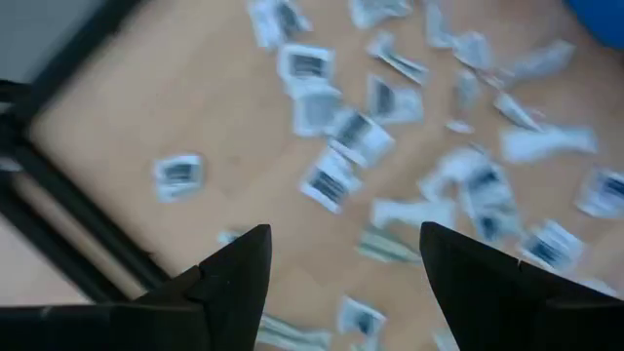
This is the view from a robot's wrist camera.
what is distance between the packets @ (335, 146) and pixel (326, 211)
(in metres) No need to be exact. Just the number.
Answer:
0.07
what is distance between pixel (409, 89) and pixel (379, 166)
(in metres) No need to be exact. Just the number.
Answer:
0.08
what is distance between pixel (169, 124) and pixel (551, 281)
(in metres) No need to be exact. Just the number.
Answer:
0.34
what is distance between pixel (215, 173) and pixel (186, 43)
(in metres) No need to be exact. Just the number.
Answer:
0.14
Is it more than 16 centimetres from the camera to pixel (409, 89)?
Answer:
Yes.
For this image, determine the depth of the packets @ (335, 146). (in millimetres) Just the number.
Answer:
327
